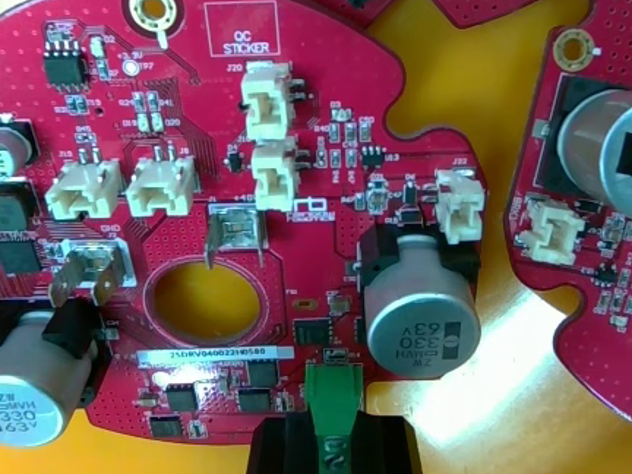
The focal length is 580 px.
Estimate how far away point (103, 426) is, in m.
0.107
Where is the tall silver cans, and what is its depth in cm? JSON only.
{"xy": [423, 324], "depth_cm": 7.8}
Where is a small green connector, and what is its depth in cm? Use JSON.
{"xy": [332, 389], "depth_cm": 9.5}
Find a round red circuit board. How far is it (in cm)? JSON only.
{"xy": [220, 190], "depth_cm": 8.7}
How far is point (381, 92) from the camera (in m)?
0.081
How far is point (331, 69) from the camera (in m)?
0.079
